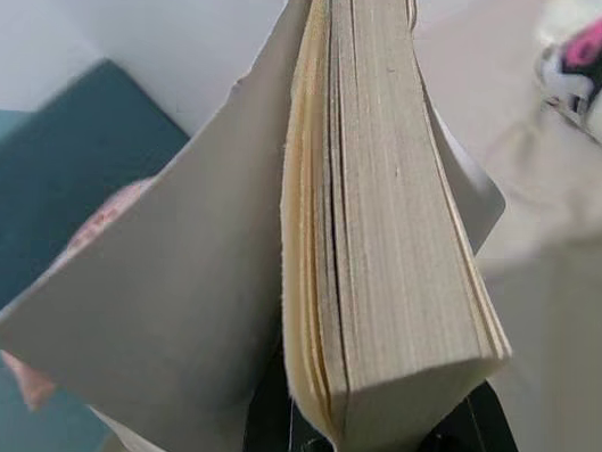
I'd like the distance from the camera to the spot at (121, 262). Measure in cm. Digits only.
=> 7.2
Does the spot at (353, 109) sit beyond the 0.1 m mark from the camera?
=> no
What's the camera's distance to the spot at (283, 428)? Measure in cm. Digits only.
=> 6.5
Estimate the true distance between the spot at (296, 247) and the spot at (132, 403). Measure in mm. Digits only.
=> 38
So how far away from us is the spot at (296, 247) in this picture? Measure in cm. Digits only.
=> 6.4
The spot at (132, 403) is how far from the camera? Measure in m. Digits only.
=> 0.075
